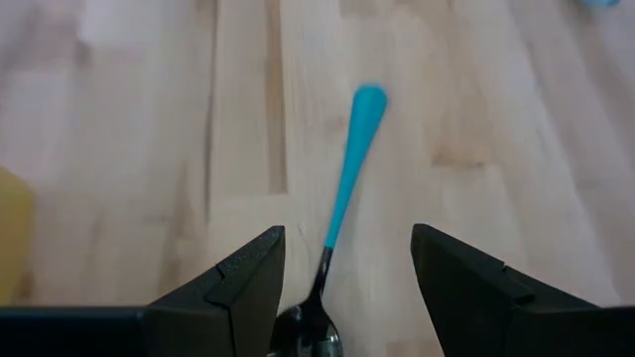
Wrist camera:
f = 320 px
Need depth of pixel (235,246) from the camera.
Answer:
about 16.9 centimeters
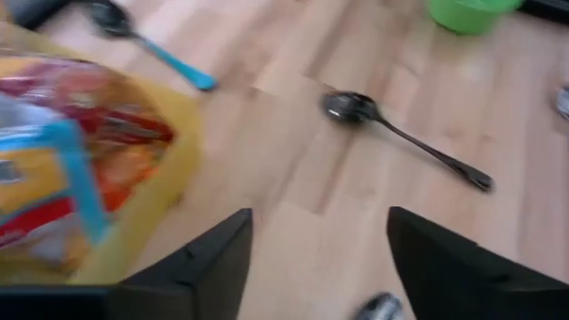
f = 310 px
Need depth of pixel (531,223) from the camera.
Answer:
about 29.0 centimeters
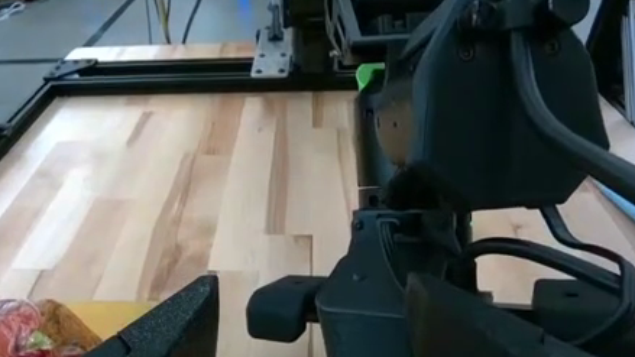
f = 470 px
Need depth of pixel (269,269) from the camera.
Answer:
about 38.4 centimeters
